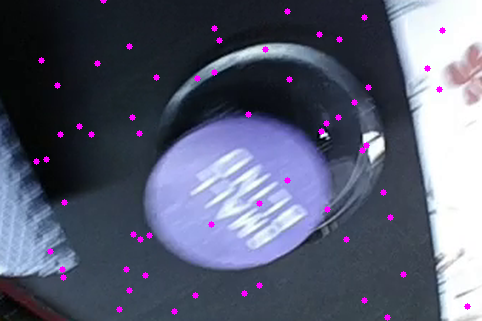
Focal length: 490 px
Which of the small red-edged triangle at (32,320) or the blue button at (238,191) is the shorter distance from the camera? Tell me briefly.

The blue button, it seems.

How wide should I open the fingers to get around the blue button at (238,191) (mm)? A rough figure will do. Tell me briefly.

Just about 49 millimeters.

